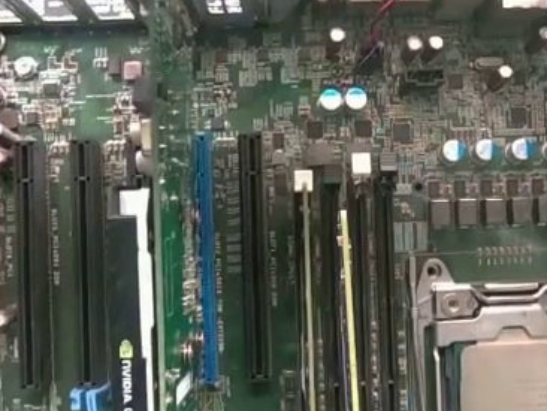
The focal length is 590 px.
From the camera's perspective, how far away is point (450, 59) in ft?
0.747

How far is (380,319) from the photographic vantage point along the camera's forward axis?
0.218 m

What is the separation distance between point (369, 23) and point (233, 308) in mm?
120

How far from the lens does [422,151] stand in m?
0.225

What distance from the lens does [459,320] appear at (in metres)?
0.215

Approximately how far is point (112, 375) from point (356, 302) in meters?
0.096

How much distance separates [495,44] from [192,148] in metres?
0.125

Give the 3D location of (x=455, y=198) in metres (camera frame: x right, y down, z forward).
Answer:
(0.070, -0.003, 0.223)

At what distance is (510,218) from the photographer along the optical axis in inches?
8.61

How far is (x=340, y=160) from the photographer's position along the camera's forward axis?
0.225 meters

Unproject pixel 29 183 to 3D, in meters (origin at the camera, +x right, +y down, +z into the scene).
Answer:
(-0.087, -0.008, 0.219)

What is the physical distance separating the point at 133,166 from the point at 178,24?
0.191 feet

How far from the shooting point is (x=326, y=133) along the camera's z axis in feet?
0.744

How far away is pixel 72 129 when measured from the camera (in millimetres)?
230

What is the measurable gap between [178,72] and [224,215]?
61 mm

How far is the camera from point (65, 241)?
226mm

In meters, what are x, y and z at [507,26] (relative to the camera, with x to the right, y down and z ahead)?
(0.087, -0.067, 0.217)

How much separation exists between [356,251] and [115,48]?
0.119 metres
